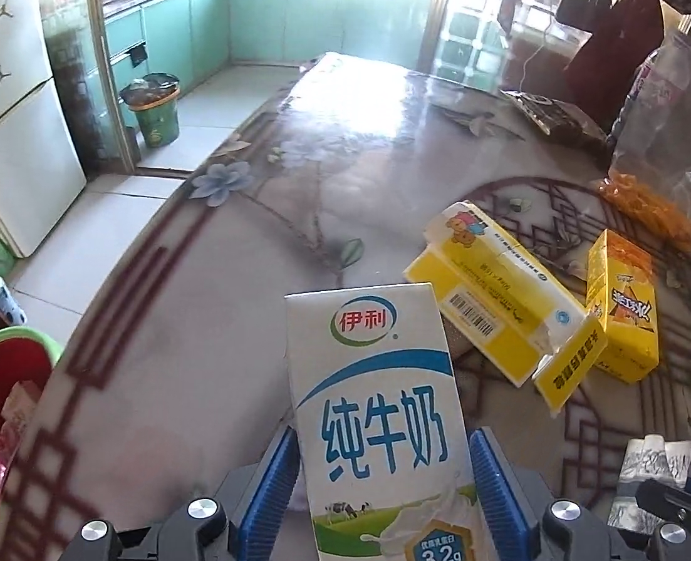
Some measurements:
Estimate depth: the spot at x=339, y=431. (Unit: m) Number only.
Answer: 0.11
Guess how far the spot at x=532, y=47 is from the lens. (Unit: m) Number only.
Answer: 0.83
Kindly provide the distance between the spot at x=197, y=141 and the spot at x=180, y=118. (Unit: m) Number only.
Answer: 0.35
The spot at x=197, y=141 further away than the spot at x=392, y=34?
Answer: No.
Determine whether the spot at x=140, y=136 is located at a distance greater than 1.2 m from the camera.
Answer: Yes.
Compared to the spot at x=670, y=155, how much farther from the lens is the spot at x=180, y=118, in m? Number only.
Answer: 1.57
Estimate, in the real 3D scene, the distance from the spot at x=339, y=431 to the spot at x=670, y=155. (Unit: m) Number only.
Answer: 0.51
